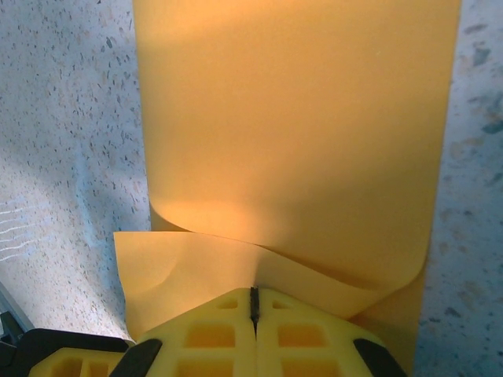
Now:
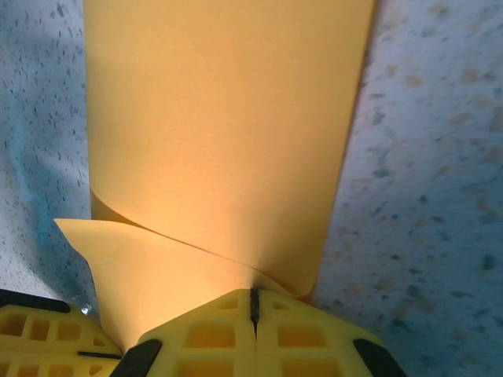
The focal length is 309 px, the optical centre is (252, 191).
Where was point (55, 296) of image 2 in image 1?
[116, 333]
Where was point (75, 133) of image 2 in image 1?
[126, 159]
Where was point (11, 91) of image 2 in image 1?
[71, 132]
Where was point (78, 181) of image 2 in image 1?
[132, 207]
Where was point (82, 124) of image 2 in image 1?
[133, 148]
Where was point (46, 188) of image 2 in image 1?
[104, 221]
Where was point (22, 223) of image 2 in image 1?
[84, 260]
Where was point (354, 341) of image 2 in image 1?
on the gripper
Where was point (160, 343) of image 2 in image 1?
on the gripper
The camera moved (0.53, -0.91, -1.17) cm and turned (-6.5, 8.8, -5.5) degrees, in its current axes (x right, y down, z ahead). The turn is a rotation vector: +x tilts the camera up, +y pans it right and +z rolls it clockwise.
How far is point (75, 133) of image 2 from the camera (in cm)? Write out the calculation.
In image 1: (126, 159)
Lens distortion: small
Corrected for the turn = (126, 159) rotated by (6.5, -8.8, 5.5) degrees = (69, 103)
Disparity in y = 103 - 133 = -30 px
Pixels from centre = 103 - 191 = -88 px
Depth = (focal length * move down - pixels from centre * move ahead) / disparity = (309 * (-0.91) - (-88) * (-1.17)) / (-30) = (-281.19 - 102.96) / (-30) = -384.15 / (-30) = 12.8 cm
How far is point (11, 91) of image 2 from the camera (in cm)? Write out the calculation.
In image 1: (71, 132)
Lens distortion: small
Corrected for the turn = (71, 132) rotated by (6.5, -8.8, 5.5) degrees = (2, 63)
Disparity in y = 63 - 91 = -28 px
Pixels from centre = 63 - 191 = -128 px
Depth = (focal length * move down - pixels from centre * move ahead) / disparity = (309 * (-0.91) - (-128) * (-1.17)) / (-28) = (-281.19 - 149.76) / (-28) = -430.95 / (-28) = 15.4 cm
